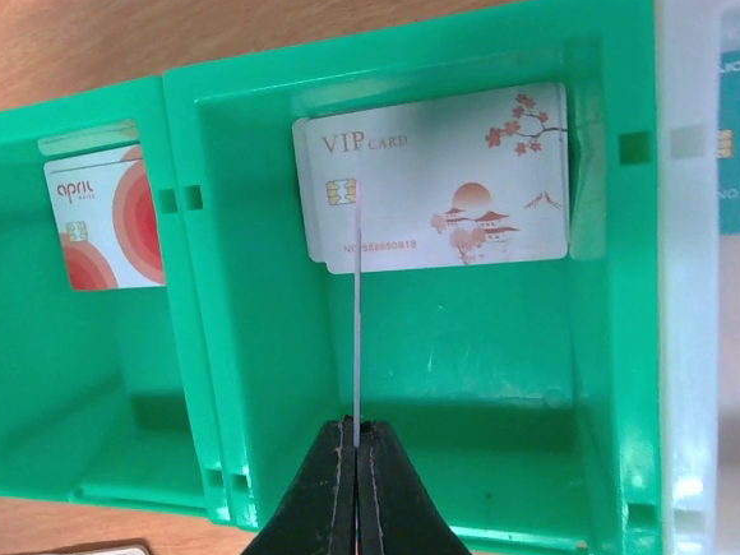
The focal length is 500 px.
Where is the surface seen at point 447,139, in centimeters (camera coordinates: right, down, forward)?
(2.6, -4.6, 16.9)

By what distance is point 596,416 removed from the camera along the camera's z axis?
0.153 metres

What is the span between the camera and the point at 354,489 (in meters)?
0.070

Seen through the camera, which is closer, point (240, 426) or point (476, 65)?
point (476, 65)

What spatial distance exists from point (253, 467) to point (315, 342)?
0.060 meters

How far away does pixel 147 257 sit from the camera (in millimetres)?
212

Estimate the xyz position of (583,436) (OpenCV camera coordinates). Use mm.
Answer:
(79, 59, 188)

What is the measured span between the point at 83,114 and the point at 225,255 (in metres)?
0.061

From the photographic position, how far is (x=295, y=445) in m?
0.181

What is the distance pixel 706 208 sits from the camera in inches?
4.25

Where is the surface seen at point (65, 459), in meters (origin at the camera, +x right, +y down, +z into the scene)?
(-0.140, 0.084, 0.224)

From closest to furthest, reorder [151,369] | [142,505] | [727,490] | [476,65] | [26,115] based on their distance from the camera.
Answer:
[476,65] → [26,115] → [727,490] → [142,505] → [151,369]

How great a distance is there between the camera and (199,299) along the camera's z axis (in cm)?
14.5

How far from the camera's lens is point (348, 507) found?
6.5cm

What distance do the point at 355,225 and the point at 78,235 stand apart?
0.131 m

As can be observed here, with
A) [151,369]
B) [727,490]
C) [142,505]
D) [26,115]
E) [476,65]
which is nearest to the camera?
[476,65]

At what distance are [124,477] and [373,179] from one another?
17.7 centimetres

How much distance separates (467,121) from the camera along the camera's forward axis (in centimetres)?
16.6

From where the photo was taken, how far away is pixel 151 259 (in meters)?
0.212

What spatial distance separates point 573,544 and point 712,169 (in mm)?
126

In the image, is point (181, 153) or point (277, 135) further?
point (277, 135)
